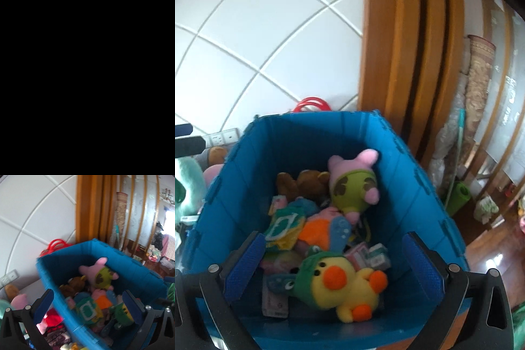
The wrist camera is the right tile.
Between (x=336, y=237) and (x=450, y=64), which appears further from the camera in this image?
(x=450, y=64)

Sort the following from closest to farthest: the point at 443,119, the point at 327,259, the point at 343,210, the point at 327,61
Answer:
the point at 327,259, the point at 343,210, the point at 327,61, the point at 443,119

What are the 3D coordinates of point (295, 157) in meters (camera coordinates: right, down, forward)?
(-0.191, -0.062, 0.560)

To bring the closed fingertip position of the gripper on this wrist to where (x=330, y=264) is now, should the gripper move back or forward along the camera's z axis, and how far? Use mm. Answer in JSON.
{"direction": "forward", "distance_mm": 132}

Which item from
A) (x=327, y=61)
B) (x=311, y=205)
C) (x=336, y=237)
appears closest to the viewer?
(x=336, y=237)

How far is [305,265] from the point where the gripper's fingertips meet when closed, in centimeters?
19.6

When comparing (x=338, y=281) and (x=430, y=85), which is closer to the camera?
(x=338, y=281)

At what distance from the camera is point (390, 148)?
0.397 meters

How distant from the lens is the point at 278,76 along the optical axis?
0.567m

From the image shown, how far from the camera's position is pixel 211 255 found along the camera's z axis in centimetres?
16.4

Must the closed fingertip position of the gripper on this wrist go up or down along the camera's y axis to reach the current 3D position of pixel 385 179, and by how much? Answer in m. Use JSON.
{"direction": "up", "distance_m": 0.031}

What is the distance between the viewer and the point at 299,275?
0.839 feet

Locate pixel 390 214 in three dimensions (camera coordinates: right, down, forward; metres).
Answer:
(0.098, 0.092, 0.378)

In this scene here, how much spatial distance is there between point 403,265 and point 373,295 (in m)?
0.090

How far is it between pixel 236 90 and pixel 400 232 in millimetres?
810

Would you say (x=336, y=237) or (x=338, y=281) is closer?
(x=338, y=281)

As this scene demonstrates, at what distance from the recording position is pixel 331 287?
225 mm

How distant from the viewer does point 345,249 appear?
37.2 centimetres

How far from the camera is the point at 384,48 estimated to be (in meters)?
0.496

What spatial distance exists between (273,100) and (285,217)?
53.3cm

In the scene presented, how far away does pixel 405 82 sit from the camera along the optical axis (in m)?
0.580

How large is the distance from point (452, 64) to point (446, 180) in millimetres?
755

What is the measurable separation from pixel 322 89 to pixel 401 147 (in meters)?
0.504

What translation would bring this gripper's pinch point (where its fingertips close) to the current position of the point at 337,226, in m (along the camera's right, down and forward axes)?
(-0.017, 0.077, 0.249)

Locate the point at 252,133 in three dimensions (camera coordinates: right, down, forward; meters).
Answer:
(-0.267, -0.121, 0.395)

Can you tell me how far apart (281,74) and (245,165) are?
46.8cm

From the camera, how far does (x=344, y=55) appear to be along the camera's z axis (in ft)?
1.906
